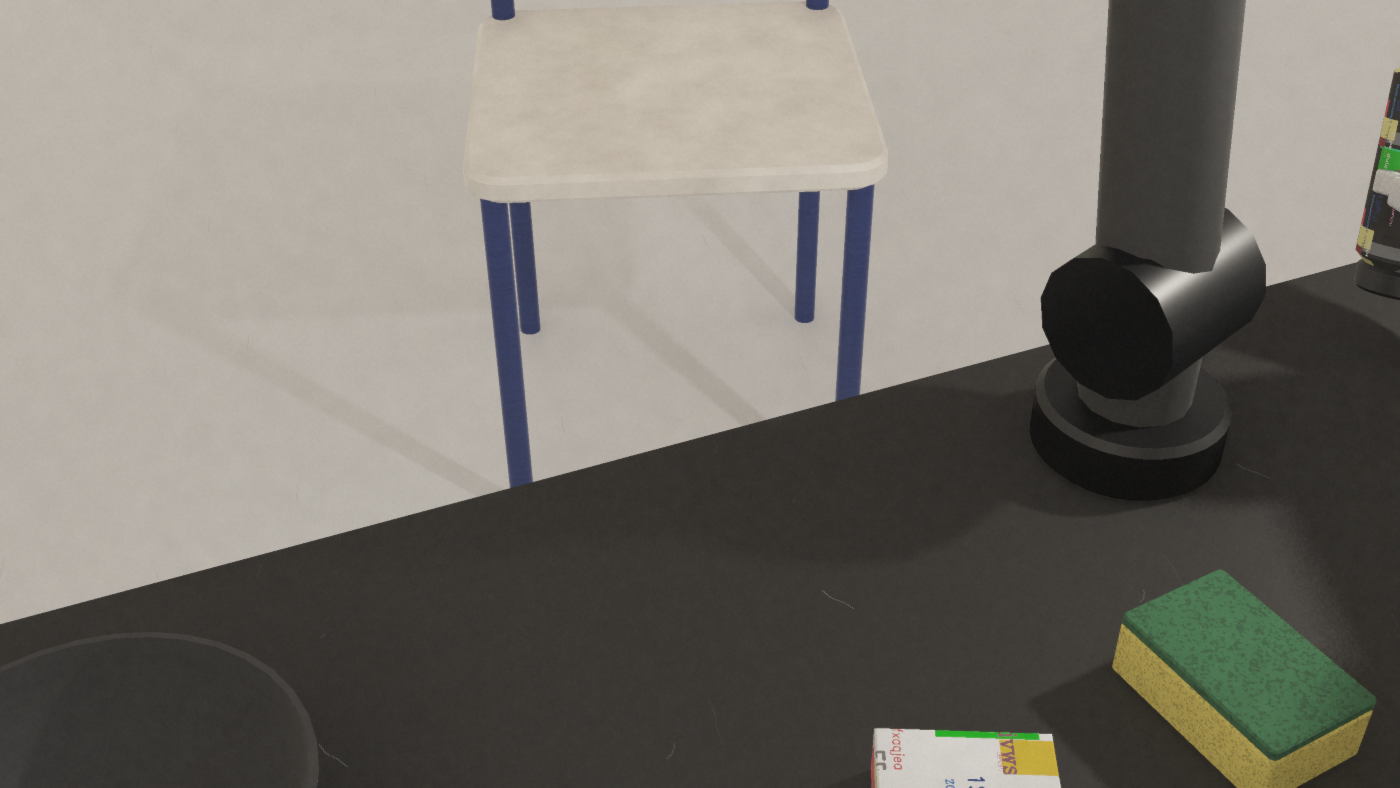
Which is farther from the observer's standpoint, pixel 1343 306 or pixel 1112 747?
pixel 1343 306

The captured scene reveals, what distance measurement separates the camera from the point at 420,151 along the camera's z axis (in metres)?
2.594

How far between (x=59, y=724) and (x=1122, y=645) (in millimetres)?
463

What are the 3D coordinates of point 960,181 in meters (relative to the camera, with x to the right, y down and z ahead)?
(0.412, -0.336, 2.505)

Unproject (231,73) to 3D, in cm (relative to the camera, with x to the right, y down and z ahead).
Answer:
(-83.6, -57.2, 282.7)

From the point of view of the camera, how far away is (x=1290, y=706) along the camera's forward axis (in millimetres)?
664

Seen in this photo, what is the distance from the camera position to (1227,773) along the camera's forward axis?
676 millimetres

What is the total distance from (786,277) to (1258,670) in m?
1.637

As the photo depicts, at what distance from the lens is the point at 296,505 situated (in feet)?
6.224

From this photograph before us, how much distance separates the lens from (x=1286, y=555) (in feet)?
2.590

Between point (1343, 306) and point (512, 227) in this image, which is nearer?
point (1343, 306)

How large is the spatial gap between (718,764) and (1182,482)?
0.295m

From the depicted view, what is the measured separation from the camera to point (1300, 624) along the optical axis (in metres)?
0.752

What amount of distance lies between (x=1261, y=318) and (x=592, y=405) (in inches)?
47.09

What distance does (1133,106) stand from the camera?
0.726 m

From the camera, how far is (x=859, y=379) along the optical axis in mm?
1788

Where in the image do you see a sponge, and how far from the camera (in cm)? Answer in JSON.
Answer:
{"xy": [1242, 684], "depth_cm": 67.4}
